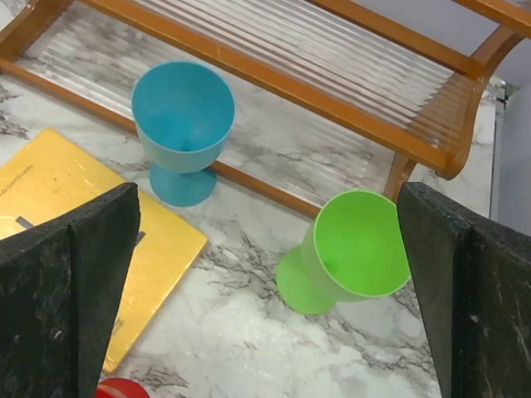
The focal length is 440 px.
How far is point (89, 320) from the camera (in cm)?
10.9
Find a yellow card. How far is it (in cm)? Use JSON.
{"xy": [33, 212], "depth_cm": 42.5}
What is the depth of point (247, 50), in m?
0.59
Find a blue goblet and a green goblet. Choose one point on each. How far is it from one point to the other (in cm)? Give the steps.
Blue goblet: pixel (183, 129), depth ~ 42.2 cm
Green goblet: pixel (348, 250), depth ~ 40.3 cm
Gap in the image plane ~ 19.3 cm
Depth gap = 42.2 - 40.3 = 1.9 cm
Straight-line distance = sqrt(gap in the image plane**2 + depth gap**2) = sqrt(19.3**2 + 1.9**2) = 19.4 cm
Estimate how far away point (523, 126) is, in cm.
64.3
